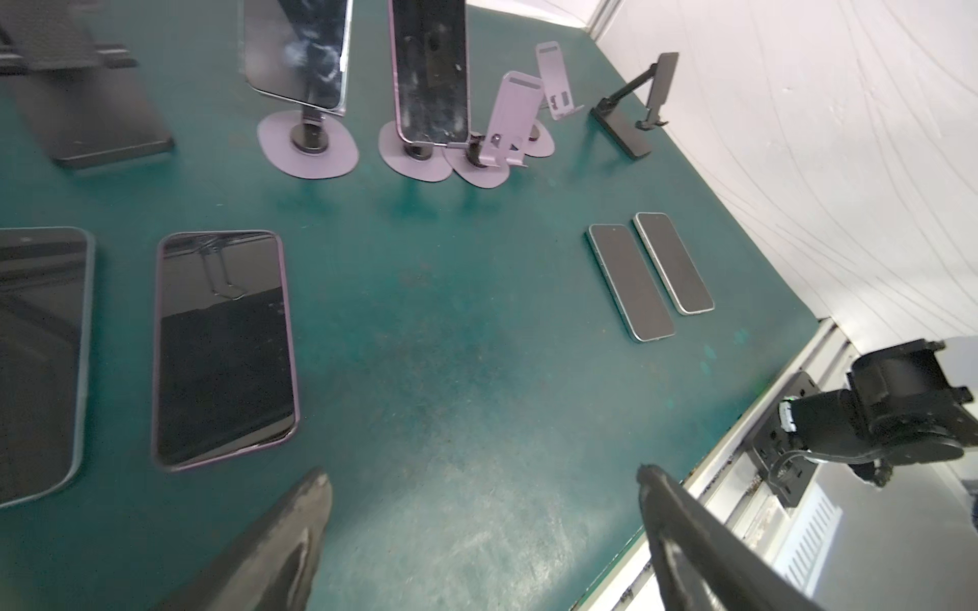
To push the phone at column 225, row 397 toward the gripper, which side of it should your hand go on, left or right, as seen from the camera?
Left.

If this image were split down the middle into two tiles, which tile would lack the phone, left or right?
Right.

